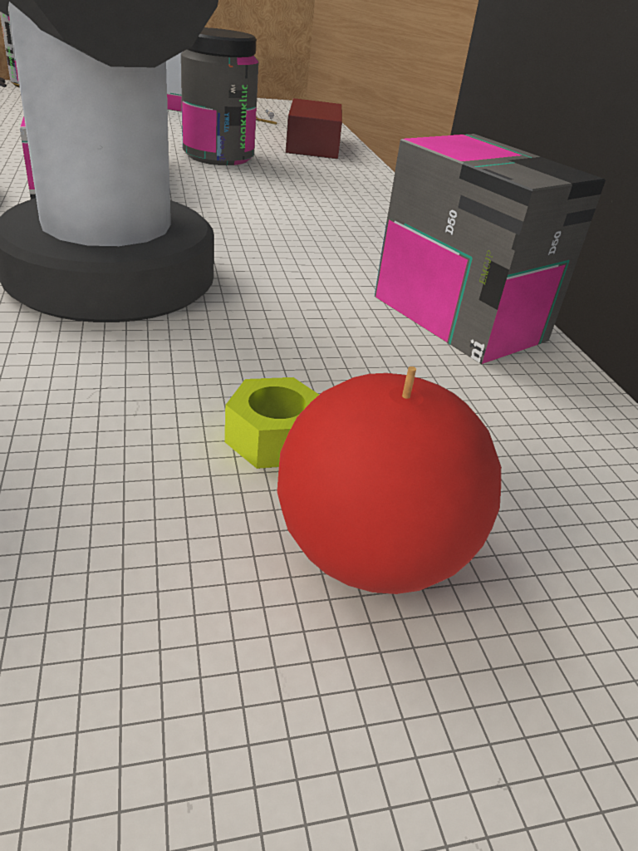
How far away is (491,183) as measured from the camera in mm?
328

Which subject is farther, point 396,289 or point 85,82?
point 396,289

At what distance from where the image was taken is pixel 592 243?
0.71 m

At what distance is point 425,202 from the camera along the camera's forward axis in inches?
14.41

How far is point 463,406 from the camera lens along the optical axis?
21.1 centimetres

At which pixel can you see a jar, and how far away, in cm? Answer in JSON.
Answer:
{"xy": [219, 97], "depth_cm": 59.0}

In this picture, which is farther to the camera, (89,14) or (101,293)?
(101,293)

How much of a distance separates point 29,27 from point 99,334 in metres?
0.14

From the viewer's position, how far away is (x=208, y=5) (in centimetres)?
30.7

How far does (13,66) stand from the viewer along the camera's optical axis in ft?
2.60

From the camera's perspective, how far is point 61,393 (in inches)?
11.96

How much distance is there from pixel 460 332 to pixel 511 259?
0.178 ft

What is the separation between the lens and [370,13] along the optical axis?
10.782 feet

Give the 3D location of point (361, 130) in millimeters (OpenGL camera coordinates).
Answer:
(234, 1618, -3579)

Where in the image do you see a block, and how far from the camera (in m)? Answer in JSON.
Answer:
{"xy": [314, 128], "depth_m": 0.677}

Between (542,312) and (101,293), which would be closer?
(101,293)

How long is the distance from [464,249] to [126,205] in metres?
0.18

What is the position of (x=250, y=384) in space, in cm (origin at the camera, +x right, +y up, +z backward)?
(-3.0, 1.8, -28.9)

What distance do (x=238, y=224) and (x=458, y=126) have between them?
63.1 centimetres
